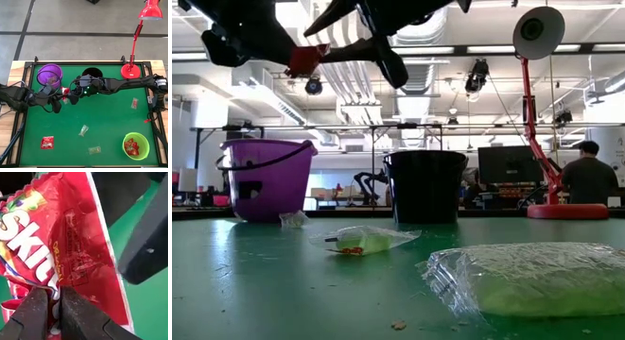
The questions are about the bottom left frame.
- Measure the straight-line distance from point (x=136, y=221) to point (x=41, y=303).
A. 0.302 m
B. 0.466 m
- B
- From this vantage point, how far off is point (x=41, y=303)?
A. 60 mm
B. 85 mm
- B
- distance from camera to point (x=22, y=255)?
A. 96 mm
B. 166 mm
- A
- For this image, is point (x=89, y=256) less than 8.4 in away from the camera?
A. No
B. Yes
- B
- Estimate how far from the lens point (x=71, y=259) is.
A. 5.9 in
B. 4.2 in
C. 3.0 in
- B
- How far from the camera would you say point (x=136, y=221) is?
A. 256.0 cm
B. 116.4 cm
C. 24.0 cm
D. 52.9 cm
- D
